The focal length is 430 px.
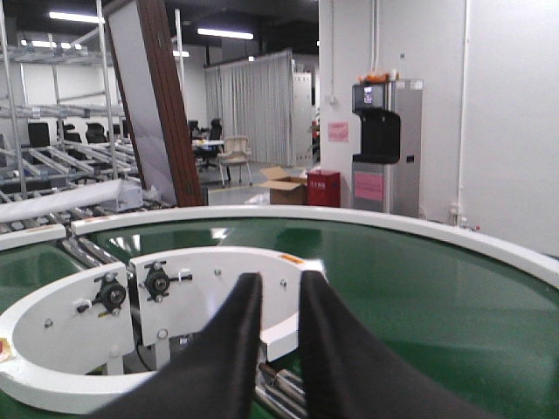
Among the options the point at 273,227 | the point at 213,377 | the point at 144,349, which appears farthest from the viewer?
the point at 273,227

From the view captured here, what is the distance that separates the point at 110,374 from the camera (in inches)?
41.33

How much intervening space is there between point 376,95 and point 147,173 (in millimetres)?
1835

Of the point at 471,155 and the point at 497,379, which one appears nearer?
the point at 497,379

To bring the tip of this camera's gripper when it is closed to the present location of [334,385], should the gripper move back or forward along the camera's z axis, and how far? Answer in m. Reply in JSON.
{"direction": "back", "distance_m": 0.052}

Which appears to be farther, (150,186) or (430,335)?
(150,186)

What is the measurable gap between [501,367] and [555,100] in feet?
8.995

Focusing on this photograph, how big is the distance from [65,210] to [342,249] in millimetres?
1260

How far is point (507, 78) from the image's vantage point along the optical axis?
3010 mm

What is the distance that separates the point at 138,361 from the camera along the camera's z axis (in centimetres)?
108.9

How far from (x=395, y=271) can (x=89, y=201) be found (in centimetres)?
136.9

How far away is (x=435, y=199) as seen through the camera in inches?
139.54

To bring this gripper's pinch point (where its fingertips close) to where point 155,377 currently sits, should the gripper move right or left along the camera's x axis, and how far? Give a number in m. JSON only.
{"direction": "left", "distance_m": 0.020}

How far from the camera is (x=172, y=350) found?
45.31 inches

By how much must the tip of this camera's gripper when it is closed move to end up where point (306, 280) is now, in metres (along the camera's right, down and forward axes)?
(0.008, -0.006, 0.003)

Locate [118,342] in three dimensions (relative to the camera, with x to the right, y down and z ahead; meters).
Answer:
(-0.389, 0.354, 1.052)

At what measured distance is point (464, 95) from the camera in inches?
127.44

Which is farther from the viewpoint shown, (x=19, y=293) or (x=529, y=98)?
(x=529, y=98)

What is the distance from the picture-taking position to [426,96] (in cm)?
346.7

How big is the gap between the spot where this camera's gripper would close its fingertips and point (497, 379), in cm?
64.9

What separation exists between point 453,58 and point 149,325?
3.025 meters

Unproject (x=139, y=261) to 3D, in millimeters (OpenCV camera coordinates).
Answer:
(-350, 163, 1084)

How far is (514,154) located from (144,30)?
2565 mm

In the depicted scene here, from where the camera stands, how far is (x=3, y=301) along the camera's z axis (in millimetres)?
958

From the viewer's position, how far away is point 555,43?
2.767 m

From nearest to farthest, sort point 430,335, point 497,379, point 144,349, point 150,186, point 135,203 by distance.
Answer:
point 497,379 < point 430,335 < point 144,349 < point 135,203 < point 150,186

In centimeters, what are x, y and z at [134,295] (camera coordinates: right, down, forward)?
(-35.9, 24.6, 107.3)
